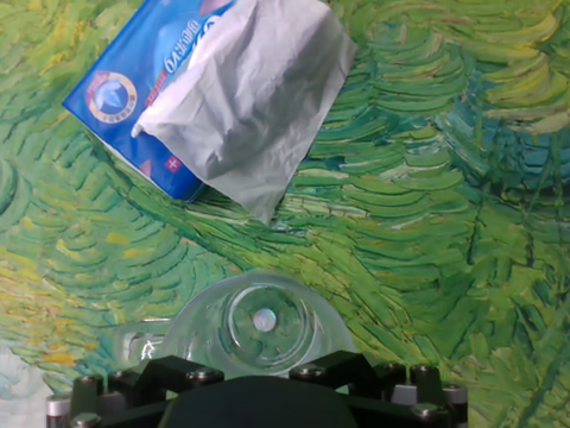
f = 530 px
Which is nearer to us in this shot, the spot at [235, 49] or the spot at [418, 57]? the spot at [235, 49]
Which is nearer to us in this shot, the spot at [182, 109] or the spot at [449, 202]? the spot at [182, 109]
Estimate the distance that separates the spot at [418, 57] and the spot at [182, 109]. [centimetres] roughly 16.9 centimetres
